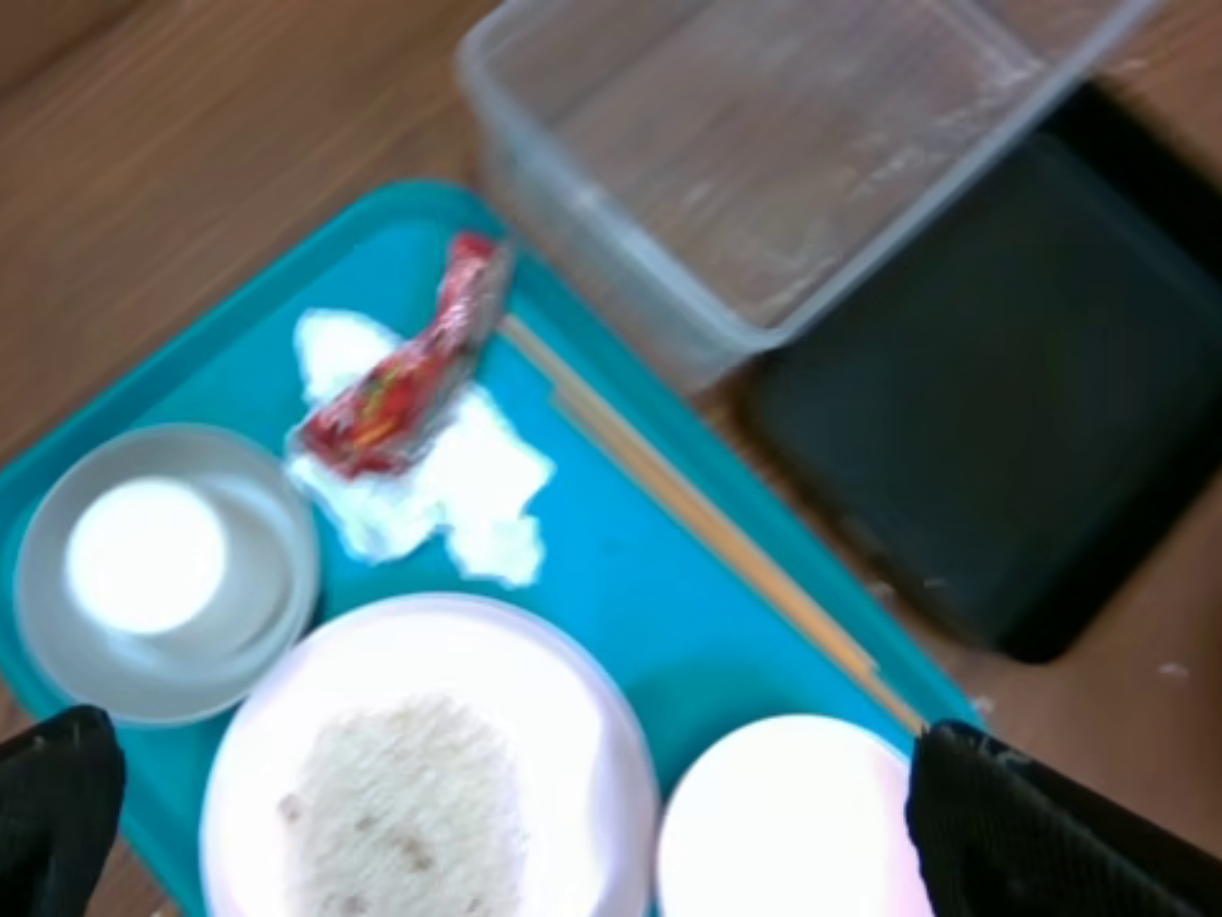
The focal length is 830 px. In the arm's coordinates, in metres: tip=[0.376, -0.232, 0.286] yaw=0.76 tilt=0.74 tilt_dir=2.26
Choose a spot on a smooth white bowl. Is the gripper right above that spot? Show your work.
Smooth white bowl: at (462, 648)
Spot straight below the gripper: (474, 711)
Gap right in the picture: about -0.006 m
Gap up in the picture: about 0.026 m
Picture right, in the arm's axes = (cos(yaw), sin(yaw)) = (cos(0.76), sin(0.76)) = (0.725, 0.689)
Picture up, in the arm's axes = (-sin(yaw), cos(yaw)) = (-0.689, 0.725)
Move = gap right * picture right + gap up * picture up = -0.006 * (0.725, 0.689) + 0.026 * (-0.689, 0.725) = (-0.022, 0.015) m
New position = tip + move = (0.376, -0.232) + (-0.022, 0.015) = (0.354, -0.217) m
Length of the move = sqrt((-0.022)^2 + 0.015^2) = 0.027 m
Lined up (within 0.02 m)? 0.027 >= 0.02, so no
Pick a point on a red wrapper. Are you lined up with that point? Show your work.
Red wrapper: at (367, 434)
Spot straight below the gripper: (474, 711)
Gap right in the picture: about -0.049 m
Gap up in the picture: about 0.113 m
Picture right, in the arm's axes = (cos(yaw), sin(yaw)) = (cos(0.76), sin(0.76)) = (0.725, 0.689)
Picture up, in the arm's axes = (-sin(yaw), cos(yaw)) = (-0.689, 0.725)
Move = gap right * picture right + gap up * picture up = -0.049 * (0.725, 0.689) + 0.113 * (-0.689, 0.725) = (-0.113, 0.048) m
New position = tip + move = (0.376, -0.232) + (-0.113, 0.048) = (0.263, -0.184) m
Length of the move = sqrt((-0.113)^2 + 0.048^2) = 0.123 m
Lined up (within 0.02 m)? 0.123 >= 0.02, so no
